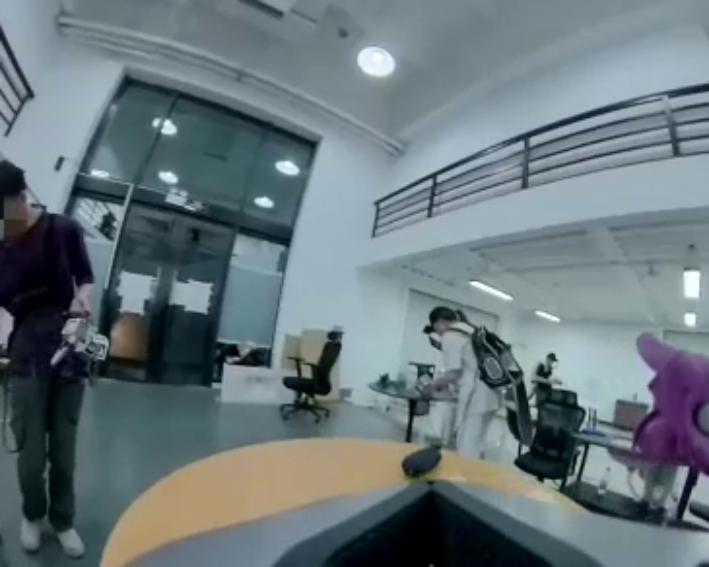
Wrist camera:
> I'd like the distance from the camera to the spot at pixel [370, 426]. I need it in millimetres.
3295 mm
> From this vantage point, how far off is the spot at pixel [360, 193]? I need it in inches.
203.8 in
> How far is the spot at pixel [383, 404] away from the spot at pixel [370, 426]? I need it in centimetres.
137.1 cm
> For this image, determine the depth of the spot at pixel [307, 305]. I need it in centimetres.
463.2 cm
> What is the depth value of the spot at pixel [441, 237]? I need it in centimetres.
349.3 cm
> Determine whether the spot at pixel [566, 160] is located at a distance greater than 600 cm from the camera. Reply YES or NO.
NO
